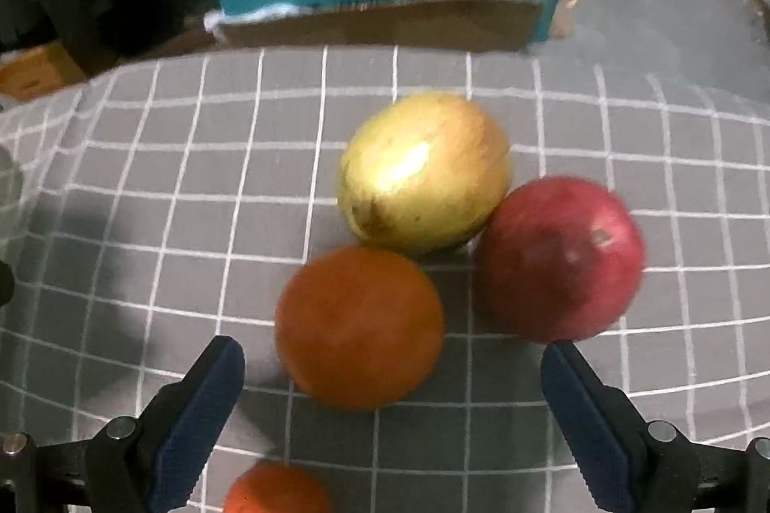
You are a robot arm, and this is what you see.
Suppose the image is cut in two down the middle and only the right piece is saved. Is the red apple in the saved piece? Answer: yes
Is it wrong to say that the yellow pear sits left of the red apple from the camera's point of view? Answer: no
